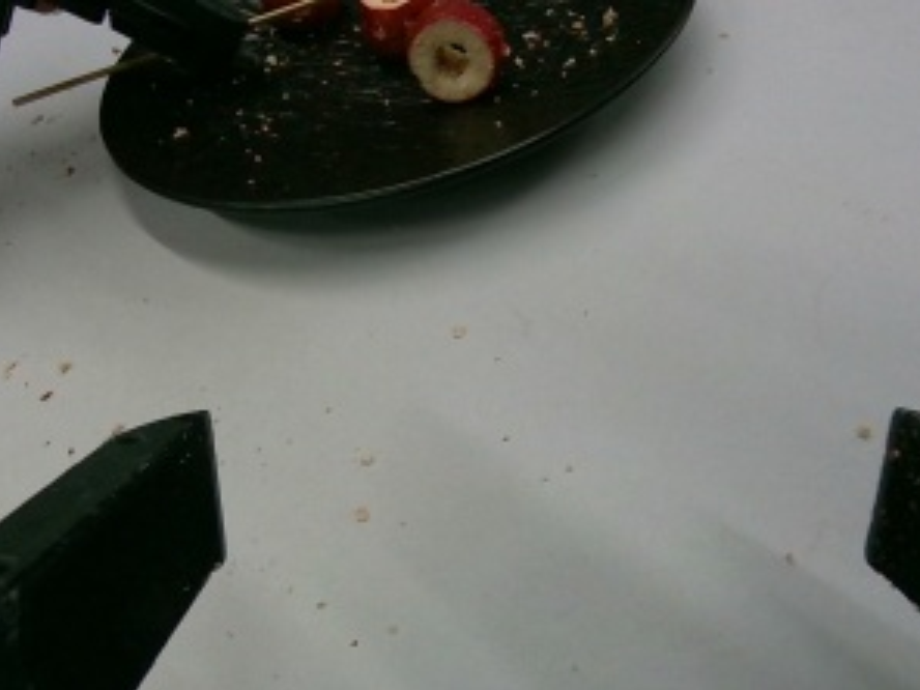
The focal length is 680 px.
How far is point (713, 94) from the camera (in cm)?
20.6
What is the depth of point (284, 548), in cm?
14.2
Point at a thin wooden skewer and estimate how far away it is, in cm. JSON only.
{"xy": [135, 63], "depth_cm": 24.9}
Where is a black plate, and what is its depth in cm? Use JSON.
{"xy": [306, 132], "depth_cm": 21.8}
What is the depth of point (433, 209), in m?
0.200
